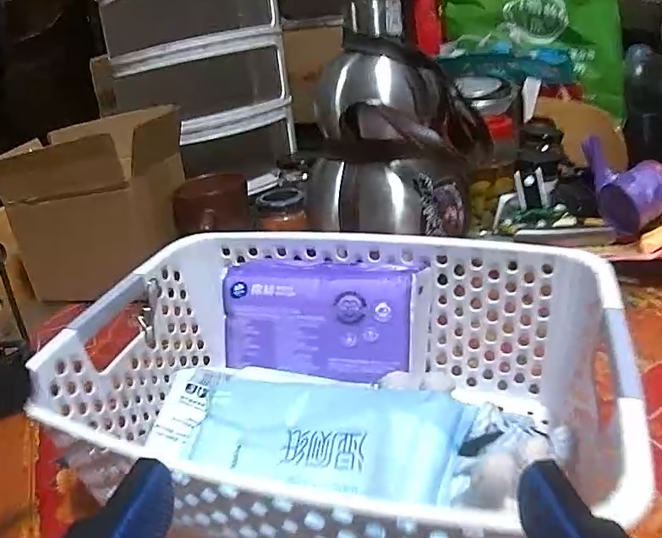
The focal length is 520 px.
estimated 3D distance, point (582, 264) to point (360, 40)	27.8 cm
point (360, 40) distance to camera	43.4 cm
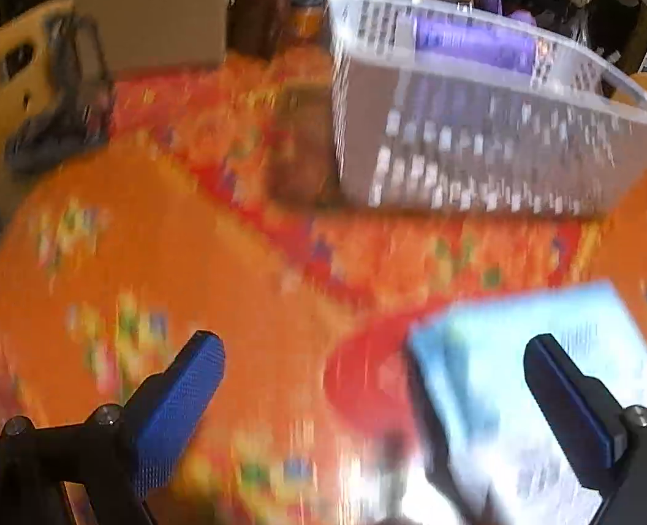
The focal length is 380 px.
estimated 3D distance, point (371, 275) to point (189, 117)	25.5 cm
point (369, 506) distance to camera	15.3 cm
